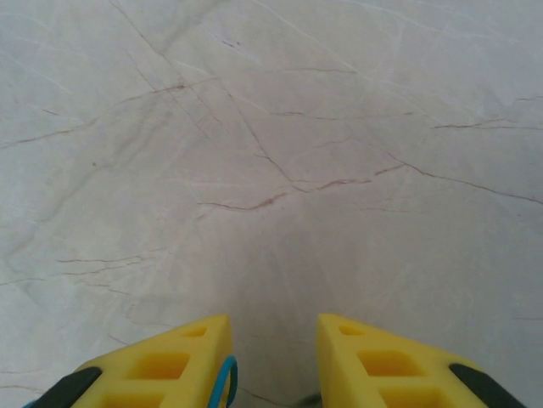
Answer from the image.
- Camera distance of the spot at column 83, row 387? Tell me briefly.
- It's 5.8 cm away.
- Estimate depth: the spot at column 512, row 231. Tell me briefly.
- Close to 9.9 cm.
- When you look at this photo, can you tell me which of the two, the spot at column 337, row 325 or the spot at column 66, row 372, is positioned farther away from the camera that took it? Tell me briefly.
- The spot at column 66, row 372 sits farther back.
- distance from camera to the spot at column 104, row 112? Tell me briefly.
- It's about 12.3 cm away.
